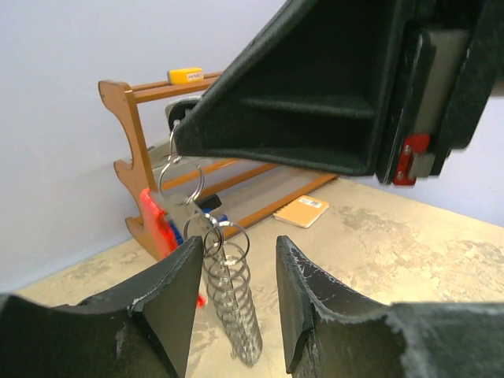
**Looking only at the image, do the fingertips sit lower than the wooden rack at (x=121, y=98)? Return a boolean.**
True.

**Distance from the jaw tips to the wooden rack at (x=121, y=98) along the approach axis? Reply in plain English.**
That'd be 27.8 centimetres.

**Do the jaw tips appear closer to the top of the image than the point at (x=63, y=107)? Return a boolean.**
False.

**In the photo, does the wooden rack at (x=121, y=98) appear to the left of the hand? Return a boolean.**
true

